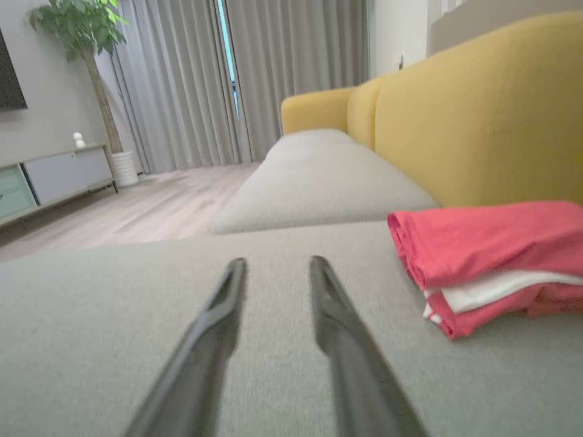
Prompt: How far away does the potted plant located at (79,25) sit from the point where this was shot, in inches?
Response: Its depth is about 103.9 inches.

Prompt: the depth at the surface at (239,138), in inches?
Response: Estimated at 146.3 inches.

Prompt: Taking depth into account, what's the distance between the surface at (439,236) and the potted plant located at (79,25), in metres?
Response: Just about 3.569 metres.

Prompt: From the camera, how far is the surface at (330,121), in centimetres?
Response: It's 271.7 centimetres away.

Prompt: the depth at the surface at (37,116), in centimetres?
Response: Approximately 246.2 centimetres.

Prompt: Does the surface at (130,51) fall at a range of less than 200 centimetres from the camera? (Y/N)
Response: N

